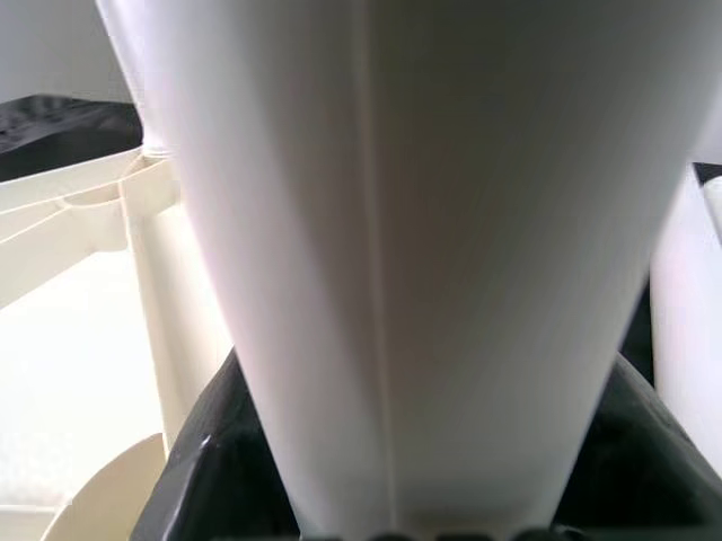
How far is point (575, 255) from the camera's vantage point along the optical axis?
0.165 ft

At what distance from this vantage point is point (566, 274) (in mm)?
51

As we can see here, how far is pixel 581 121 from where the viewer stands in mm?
43

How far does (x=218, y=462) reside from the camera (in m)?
0.06

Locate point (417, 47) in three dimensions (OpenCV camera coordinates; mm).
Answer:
(5, -19, 40)

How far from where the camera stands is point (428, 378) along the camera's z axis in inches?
2.22

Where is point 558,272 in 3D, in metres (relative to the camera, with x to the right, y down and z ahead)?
(0.022, 0.001, 0.051)

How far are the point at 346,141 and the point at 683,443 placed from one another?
59 mm

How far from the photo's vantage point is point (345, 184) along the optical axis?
47 mm

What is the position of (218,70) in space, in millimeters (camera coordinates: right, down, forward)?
(-14, -19, 44)

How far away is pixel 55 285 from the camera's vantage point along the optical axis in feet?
0.92

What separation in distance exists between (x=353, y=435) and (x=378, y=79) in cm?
4.5

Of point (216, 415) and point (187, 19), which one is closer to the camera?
point (187, 19)

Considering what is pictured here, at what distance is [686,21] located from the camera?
0.133 feet

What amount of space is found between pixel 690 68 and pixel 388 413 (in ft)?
0.16

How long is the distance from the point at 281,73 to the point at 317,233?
1.6 centimetres

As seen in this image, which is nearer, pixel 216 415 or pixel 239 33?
pixel 239 33

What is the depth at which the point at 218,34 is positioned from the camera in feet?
0.14
